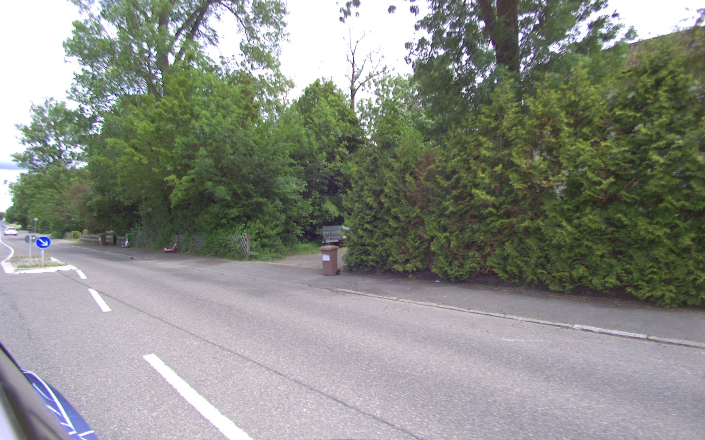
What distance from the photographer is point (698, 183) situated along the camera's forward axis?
21.5 feet

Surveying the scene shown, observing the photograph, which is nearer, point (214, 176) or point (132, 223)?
point (214, 176)

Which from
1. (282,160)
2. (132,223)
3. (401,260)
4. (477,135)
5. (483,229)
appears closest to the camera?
(483,229)

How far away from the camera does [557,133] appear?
8.10 m

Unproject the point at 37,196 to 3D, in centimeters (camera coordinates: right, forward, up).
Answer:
(-3806, 4500, 270)

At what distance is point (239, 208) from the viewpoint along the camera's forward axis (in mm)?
17412

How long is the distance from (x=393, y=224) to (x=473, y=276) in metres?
2.78

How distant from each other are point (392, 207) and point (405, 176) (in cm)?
94

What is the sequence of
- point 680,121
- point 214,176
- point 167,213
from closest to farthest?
point 680,121 < point 214,176 < point 167,213

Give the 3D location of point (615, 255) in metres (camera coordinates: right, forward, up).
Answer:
(5.34, 7.29, -0.70)

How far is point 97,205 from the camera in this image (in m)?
26.9

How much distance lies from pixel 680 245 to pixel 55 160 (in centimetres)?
6256

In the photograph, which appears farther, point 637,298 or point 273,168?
point 273,168

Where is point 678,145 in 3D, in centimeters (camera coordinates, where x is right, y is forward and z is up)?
(578, 640, 124)

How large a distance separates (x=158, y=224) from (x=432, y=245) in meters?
20.2

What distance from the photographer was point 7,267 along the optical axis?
1357 centimetres

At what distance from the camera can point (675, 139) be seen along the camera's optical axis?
653 cm

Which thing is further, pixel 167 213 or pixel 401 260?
pixel 167 213

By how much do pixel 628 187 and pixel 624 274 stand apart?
64.2 inches

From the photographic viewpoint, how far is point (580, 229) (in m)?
7.41

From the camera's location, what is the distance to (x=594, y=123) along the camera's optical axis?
7606 millimetres

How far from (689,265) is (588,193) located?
6.39 feet

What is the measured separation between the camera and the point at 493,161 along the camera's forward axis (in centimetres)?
892
